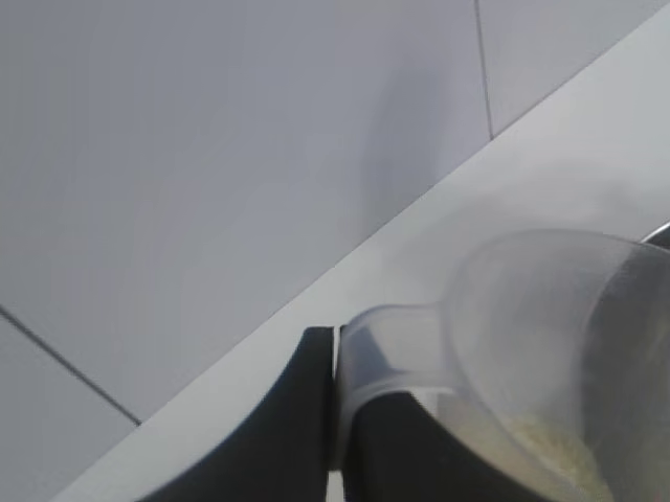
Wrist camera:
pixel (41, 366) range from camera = 0.342 m
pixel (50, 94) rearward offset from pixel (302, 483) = 0.203 m
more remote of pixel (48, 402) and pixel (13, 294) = Pixel (48, 402)
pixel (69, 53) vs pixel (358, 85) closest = Pixel (69, 53)
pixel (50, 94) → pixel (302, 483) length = 0.265 m
